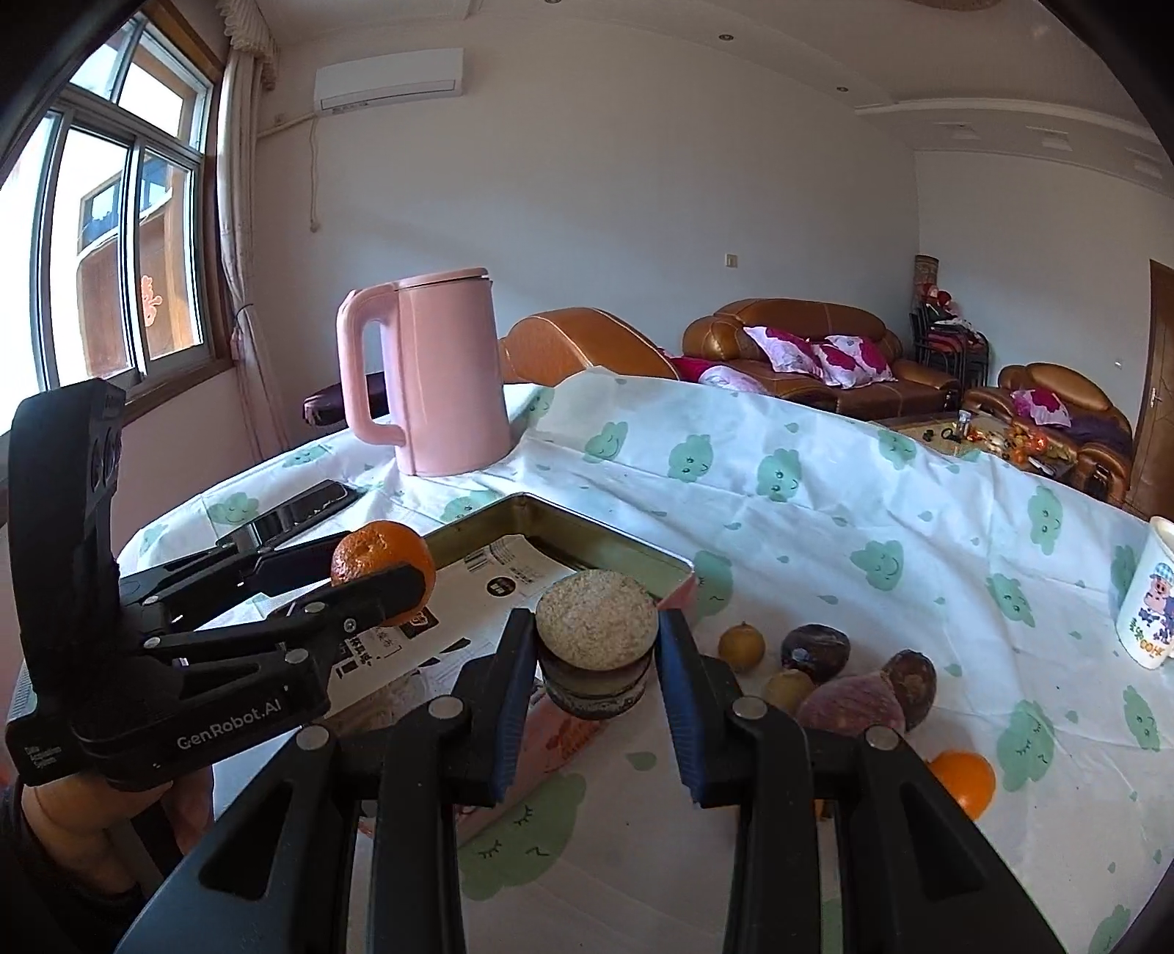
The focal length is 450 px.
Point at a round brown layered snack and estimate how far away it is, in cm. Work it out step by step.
Pixel: (596, 617)
Endpoints: (536, 620), (657, 620)
Apparent size = 657 - 536 = 121 px
Physical size ~ 3.1 cm
Depth = focal length * physical size / apparent size = 450 * 3.1 / 121 = 11.5 cm
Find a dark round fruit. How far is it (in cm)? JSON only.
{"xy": [817, 650], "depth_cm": 20.0}
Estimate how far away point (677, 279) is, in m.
2.520
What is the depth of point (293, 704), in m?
0.089
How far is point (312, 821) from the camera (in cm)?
4.5
